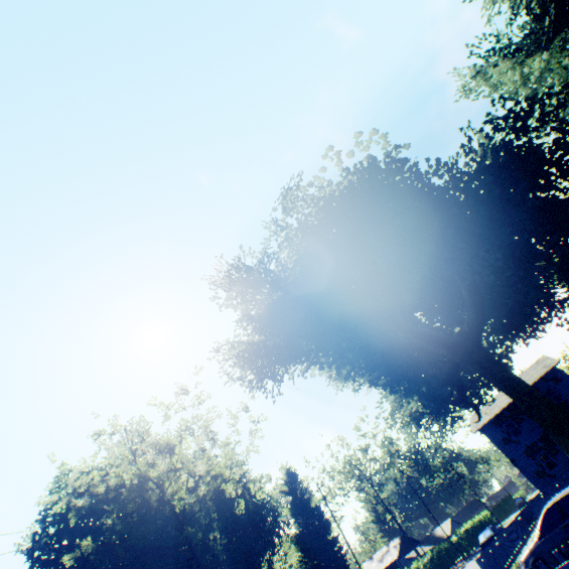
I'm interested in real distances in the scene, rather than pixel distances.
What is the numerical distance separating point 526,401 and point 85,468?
3474 cm

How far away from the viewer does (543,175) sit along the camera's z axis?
877 inches

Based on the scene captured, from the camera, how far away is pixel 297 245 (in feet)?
81.5

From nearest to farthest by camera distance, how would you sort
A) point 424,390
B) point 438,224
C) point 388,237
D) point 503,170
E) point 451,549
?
point 438,224
point 388,237
point 503,170
point 424,390
point 451,549

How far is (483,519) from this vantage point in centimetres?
6418

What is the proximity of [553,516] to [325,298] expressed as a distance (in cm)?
1572

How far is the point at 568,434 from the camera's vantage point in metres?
19.9

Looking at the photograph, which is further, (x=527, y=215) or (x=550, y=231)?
(x=550, y=231)

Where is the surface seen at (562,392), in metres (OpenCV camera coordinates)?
(27.53, 10.64, 33.24)

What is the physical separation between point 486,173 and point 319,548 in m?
41.5

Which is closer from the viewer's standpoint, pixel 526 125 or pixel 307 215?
pixel 526 125

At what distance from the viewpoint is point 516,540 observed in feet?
72.8

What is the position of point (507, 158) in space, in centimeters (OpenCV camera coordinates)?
(1430, -815, 2128)

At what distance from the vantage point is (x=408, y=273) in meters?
29.6

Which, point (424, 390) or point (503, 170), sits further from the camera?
point (424, 390)

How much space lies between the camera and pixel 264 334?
2265 centimetres

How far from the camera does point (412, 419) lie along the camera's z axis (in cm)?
2858

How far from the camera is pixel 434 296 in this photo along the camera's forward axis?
26.1 m

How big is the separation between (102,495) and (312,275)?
2758 cm

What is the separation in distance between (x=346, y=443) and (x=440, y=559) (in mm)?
25451

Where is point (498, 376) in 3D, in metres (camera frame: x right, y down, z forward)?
(14.58, 6.24, 22.74)

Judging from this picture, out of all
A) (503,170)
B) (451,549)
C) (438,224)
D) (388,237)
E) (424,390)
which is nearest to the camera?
(438,224)

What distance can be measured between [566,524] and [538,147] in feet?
63.9
